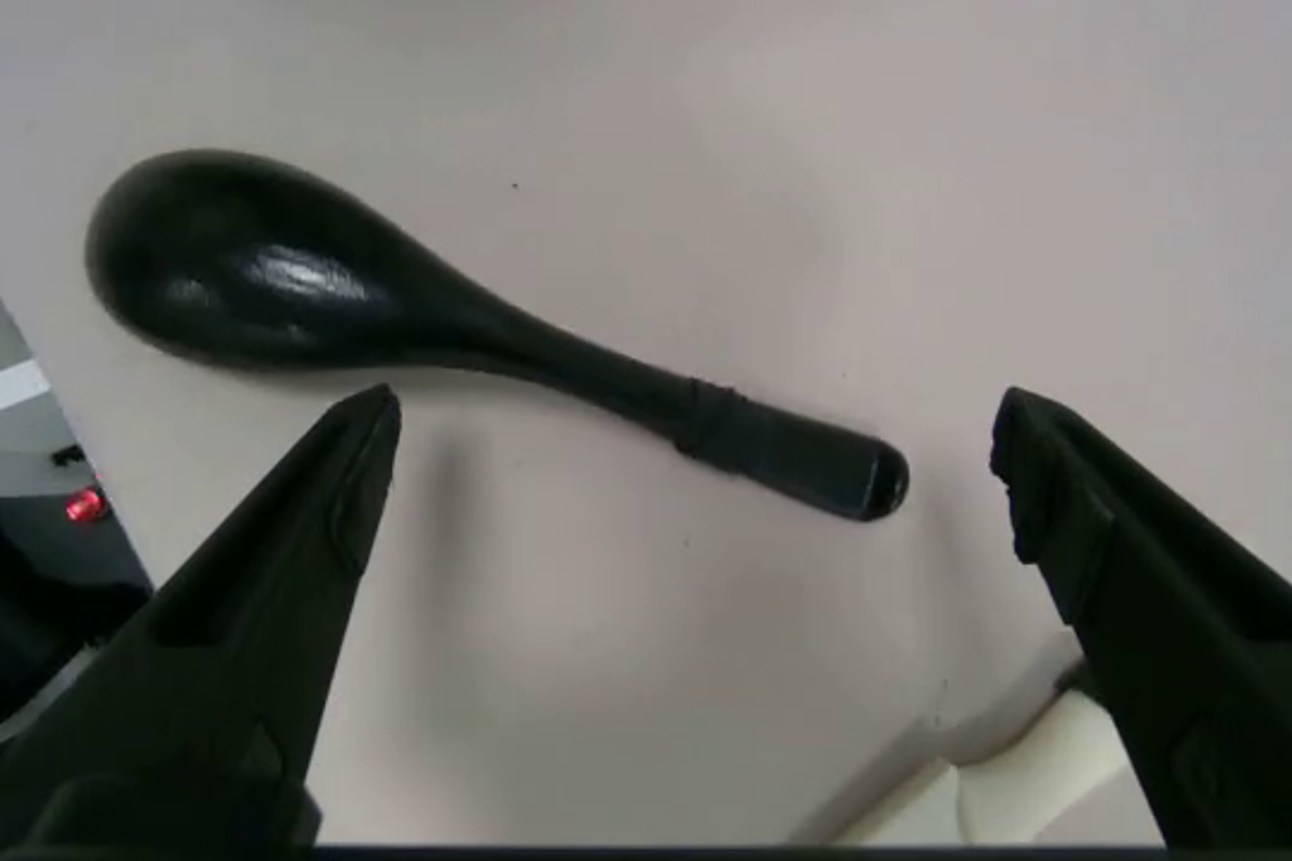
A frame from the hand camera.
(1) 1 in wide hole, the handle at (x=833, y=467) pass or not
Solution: Yes
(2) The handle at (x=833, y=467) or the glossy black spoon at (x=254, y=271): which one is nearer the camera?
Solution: The glossy black spoon
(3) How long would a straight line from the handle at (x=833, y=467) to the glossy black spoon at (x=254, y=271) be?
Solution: Approx. 0.105 m
